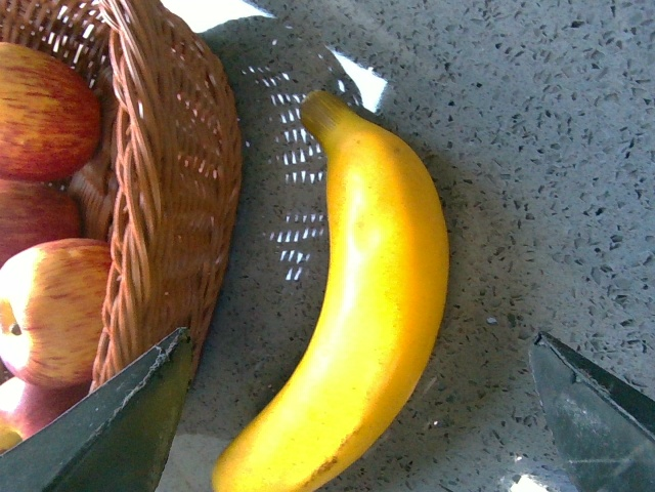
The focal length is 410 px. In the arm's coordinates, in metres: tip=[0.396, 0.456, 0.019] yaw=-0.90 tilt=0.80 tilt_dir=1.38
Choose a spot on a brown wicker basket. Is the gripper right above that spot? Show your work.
Brown wicker basket: pixel (156, 192)
Going straight down, the gripper lands at: (399, 331)
Error right in the picture: about -0.070 m
Error up in the picture: about 0.043 m
Picture right, in the arm's axes = (cos(yaw), sin(yaw)) = (cos(-0.90), sin(-0.90)) = (0.622, -0.783)
Picture up, in the arm's axes = (-sin(yaw), cos(yaw)) = (0.783, 0.622)
Move = error right * picture right + error up * picture up = -0.070 * (0.622, -0.783) + 0.043 * (0.783, 0.622) = (-0.010, 0.082) m
Goal = tip + move = (0.396, 0.456) + (-0.010, 0.082) = (0.386, 0.538) m
Length of the move = sqrt((-0.010)^2 + 0.082^2) = 0.083 m
Lined up (within 0.02 m)? 0.083 >= 0.02, so no
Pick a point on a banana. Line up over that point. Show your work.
Banana: pixel (358, 373)
Going straight down, the gripper lands at: (399, 331)
Error right in the picture: about -0.013 m
Error up in the picture: about -0.014 m
Picture right, in the arm's axes = (cos(yaw), sin(yaw)) = (cos(-0.90), sin(-0.90)) = (0.622, -0.783)
Picture up, in the arm's axes = (-sin(yaw), cos(yaw)) = (0.783, 0.622)
Move = error right * picture right + error up * picture up = -0.013 * (0.622, -0.783) + (-0.014) * (0.783, 0.622) = (-0.019, 0.001) m
Goal = tip + move = (0.396, 0.456) + (-0.019, 0.001) = (0.377, 0.457) m
Length of the move = sqrt((-0.019)^2 + 0.001^2) = 0.019 m
Already lined up (within 0.02 m)? 0.019 < 0.02, so yes
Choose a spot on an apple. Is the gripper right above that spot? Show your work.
Apple: pixel (53, 284)
Going straight down, the gripper lands at: (399, 331)
Error right in the picture: about -0.146 m
Error up in the picture: about 0.010 m
Picture right, in the arm's axes = (cos(yaw), sin(yaw)) = (cos(-0.90), sin(-0.90)) = (0.622, -0.783)
Picture up, in the arm's axes = (-sin(yaw), cos(yaw)) = (0.783, 0.622)
Move = error right * picture right + error up * picture up = -0.146 * (0.622, -0.783) + 0.010 * (0.783, 0.622) = (-0.083, 0.121) m
Goal = tip + move = (0.396, 0.456) + (-0.083, 0.121) = (0.313, 0.577) m
Length of the move = sqrt((-0.083)^2 + 0.121^2) = 0.147 m
Lined up (within 0.02 m)? 0.147 >= 0.02, so no
